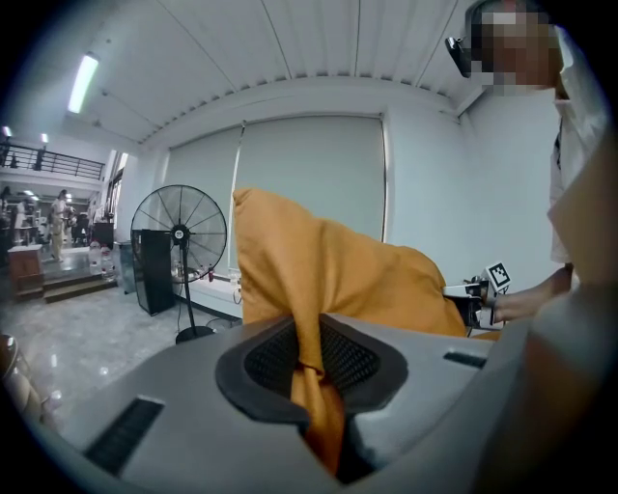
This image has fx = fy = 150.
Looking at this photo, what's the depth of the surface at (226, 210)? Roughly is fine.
Estimated at 170 cm.
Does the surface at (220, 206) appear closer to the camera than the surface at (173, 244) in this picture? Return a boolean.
False
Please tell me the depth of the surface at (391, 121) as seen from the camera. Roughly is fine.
About 112 cm.
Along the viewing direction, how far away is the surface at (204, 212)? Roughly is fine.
Its depth is about 104 cm.
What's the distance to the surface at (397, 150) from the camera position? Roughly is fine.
114 cm, roughly.
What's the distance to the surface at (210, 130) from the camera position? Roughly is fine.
About 168 cm from the camera.
